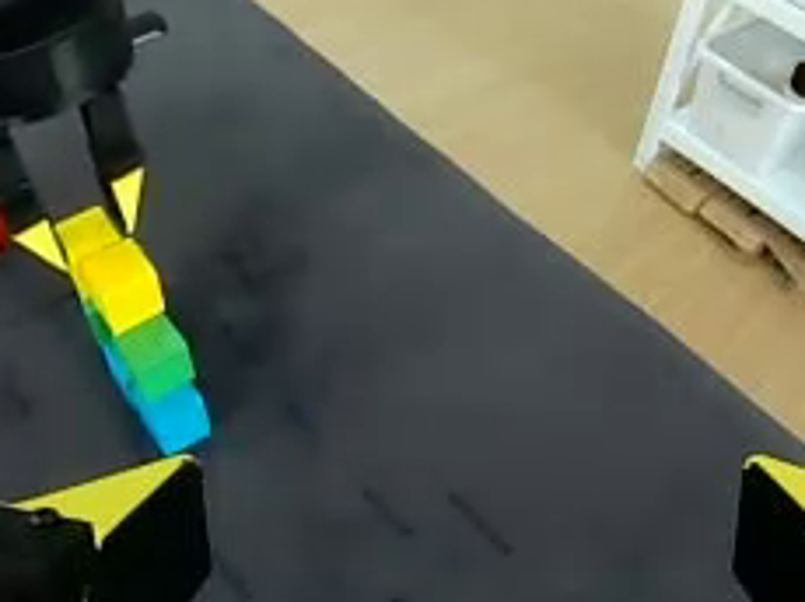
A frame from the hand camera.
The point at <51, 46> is 229 mm above the tabletop.
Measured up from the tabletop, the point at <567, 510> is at 0 mm.
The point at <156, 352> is 58 mm above the tabletop.
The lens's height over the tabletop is 352 mm.
